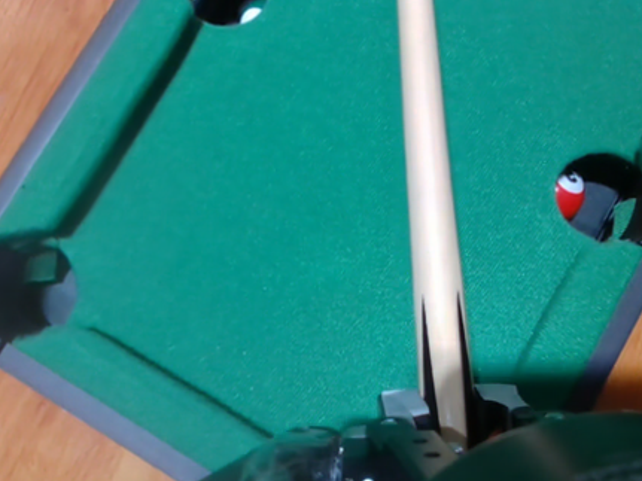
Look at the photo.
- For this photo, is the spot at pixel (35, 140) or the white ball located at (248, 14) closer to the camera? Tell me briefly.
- Going with the spot at pixel (35, 140).
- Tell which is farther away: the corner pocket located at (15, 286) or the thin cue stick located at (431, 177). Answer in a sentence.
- The corner pocket is the farther one.
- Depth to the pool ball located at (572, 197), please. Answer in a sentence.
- I'd estimate 11.4 inches.
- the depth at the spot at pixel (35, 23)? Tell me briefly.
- 13.5 inches.
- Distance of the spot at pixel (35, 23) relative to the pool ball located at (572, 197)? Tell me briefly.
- Close to 10.7 inches.
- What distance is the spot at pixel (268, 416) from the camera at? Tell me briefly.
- 10.0 inches.
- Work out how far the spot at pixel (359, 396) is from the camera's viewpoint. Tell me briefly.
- 10.1 inches.
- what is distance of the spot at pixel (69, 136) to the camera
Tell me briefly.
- Maybe 10.1 inches.
